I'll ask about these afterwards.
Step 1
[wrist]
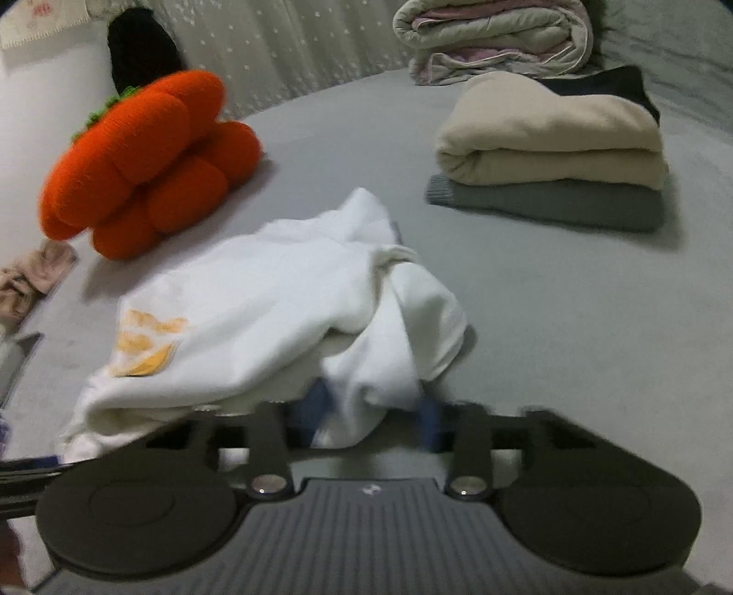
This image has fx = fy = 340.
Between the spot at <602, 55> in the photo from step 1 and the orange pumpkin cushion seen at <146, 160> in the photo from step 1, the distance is 940 mm.
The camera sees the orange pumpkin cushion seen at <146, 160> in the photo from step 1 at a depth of 304 mm.
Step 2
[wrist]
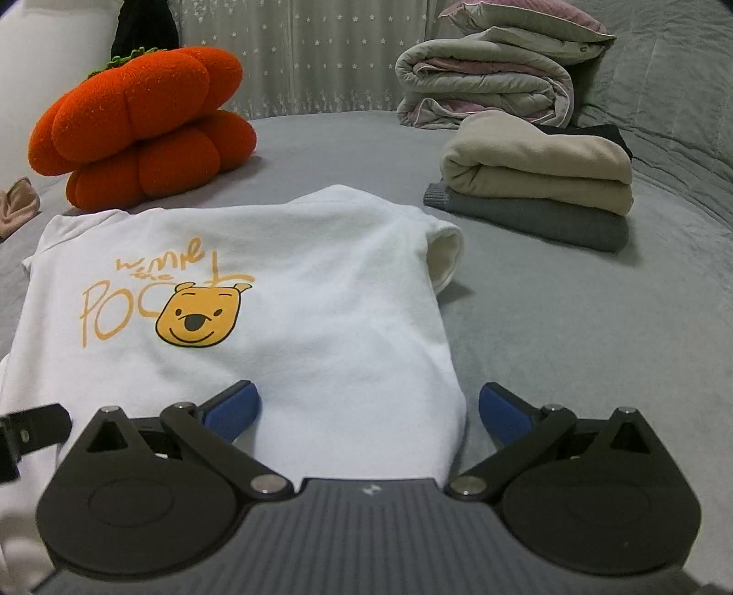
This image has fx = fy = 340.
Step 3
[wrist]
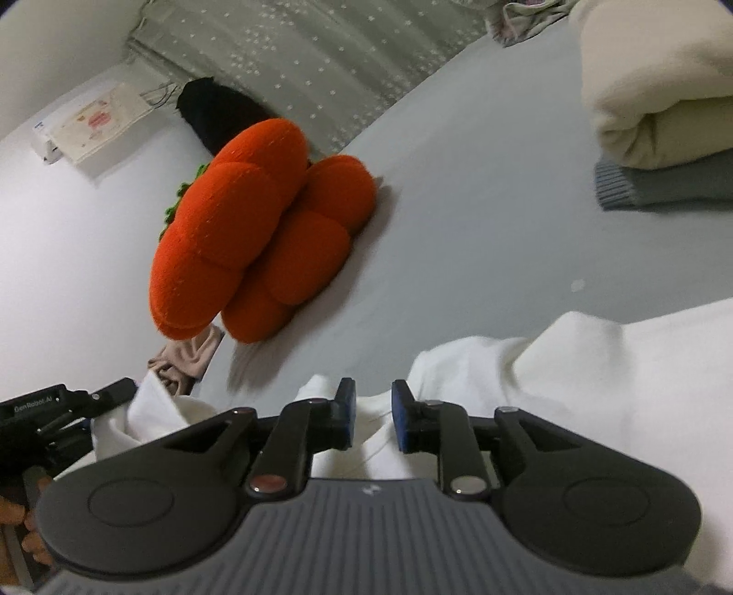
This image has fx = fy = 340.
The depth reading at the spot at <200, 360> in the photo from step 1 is 128 mm.
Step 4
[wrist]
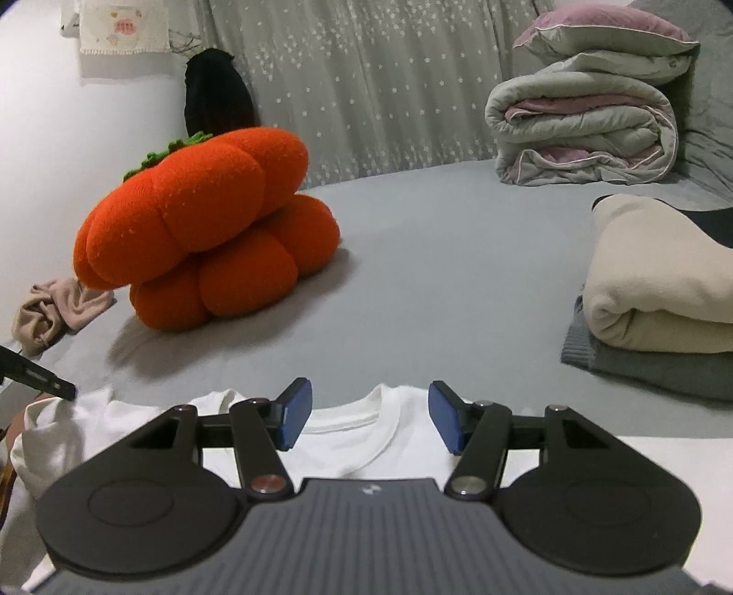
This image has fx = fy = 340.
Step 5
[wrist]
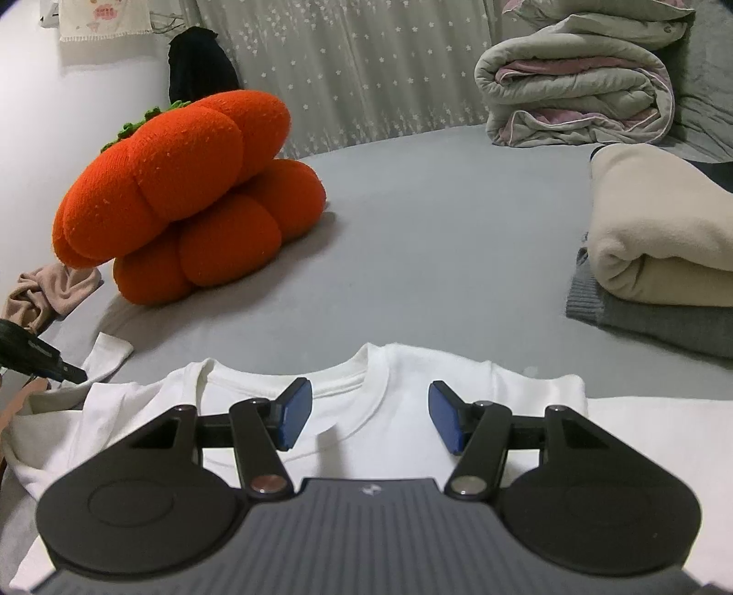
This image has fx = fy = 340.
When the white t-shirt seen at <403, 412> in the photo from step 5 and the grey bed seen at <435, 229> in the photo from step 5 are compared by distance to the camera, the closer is the white t-shirt.
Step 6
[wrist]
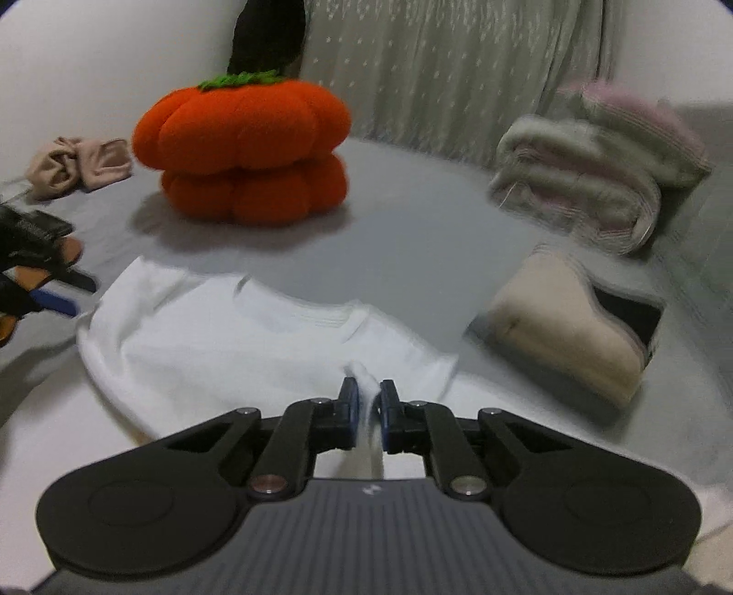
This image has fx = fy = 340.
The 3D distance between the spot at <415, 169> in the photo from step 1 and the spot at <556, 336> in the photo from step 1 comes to 244 mm.
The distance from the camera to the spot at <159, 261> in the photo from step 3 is 335 mm.
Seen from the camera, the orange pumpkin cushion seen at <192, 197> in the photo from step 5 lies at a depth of 277 mm.
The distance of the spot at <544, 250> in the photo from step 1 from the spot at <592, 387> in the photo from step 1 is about 104 mm.
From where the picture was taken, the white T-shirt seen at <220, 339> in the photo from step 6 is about 280 mm away.
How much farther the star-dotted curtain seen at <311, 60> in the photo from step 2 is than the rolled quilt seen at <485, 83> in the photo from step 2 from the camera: 910 mm.
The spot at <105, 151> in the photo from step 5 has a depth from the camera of 244 mm.
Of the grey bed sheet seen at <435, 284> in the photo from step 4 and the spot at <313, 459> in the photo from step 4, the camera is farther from the grey bed sheet seen at <435, 284> in the photo from step 4.
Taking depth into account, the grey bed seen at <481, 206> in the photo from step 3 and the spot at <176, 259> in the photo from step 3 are 304 mm apart.
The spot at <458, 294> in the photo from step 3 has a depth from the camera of 216 mm.
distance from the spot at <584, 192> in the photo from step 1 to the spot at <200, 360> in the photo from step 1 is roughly 251 mm
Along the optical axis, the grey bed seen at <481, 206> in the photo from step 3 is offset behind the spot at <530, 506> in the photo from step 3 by 207 mm.
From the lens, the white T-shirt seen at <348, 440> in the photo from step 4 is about 198 mm away.
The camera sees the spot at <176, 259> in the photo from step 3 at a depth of 322 mm.
